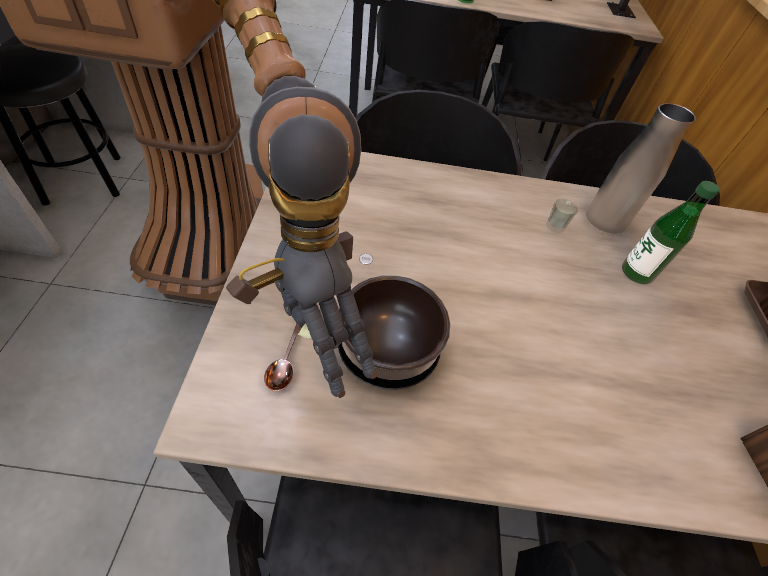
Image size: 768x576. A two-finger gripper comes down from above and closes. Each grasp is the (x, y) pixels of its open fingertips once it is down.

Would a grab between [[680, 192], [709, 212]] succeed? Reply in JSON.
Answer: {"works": true}

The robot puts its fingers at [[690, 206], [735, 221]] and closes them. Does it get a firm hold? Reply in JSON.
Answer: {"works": false, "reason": "slips"}

